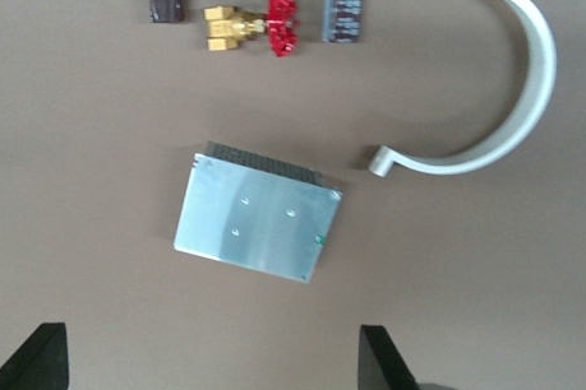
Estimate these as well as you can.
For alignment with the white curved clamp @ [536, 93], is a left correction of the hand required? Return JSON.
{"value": false}
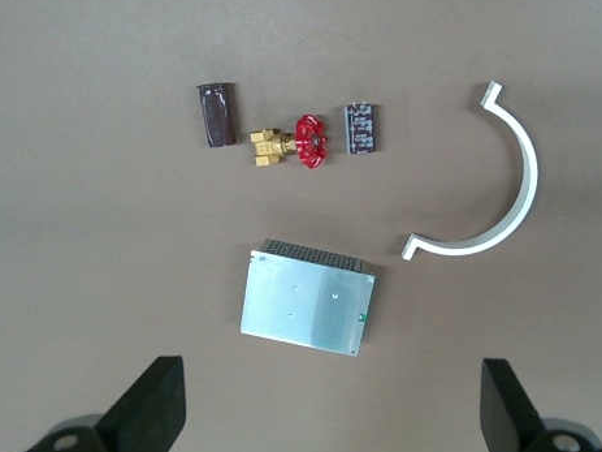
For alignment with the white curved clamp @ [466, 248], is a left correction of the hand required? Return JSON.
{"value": false}
